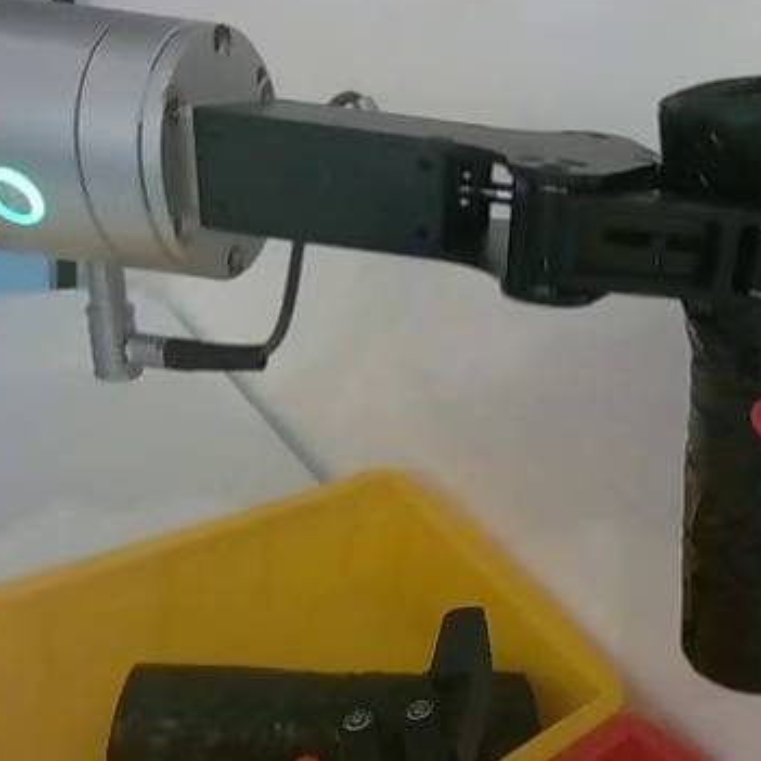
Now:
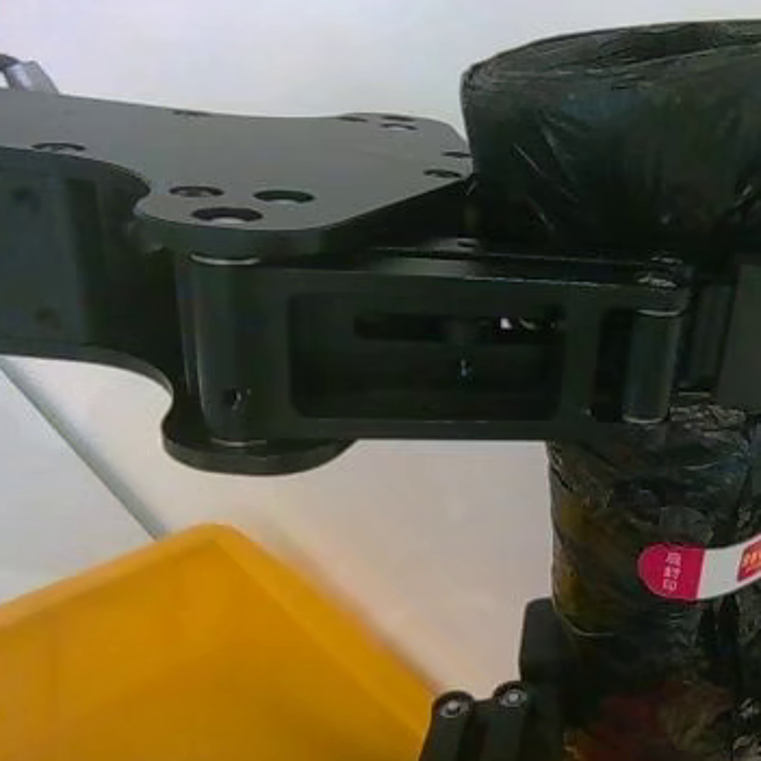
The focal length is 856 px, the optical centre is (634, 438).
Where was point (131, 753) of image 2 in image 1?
[316, 642]
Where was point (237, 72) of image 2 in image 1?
[440, 105]
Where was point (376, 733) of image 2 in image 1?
[509, 639]
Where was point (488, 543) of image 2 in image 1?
[616, 481]
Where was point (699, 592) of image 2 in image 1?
out of view
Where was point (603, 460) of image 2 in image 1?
[736, 337]
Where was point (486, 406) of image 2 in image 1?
[673, 288]
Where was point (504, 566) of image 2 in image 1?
[627, 500]
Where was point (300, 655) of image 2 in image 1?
[453, 574]
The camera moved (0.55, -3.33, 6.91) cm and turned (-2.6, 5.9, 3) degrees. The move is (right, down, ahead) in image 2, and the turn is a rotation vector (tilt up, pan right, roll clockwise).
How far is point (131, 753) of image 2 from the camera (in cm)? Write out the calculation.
Same point in image 1: (316, 642)
Lens distortion: too large to triangulate
Estimated depth ≈ 33.2 cm
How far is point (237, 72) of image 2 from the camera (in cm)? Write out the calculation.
Same point in image 1: (440, 105)
Lens distortion: small
Without the rotation = (440, 105) rotated by (2.6, -5.9, -3) degrees = (321, 62)
Disparity in x = 321 - 237 = 84 px
Pixels from centre = 321 - 634 = -313 px
Depth = (focal length × move right - pixels from centre × move ahead) / disparity = (856 × 0.55 - (-313) × 6.91) / 84 = (470.8 - (-2162.83)) / 84 = 2633.63 / 84 = 31.4 cm
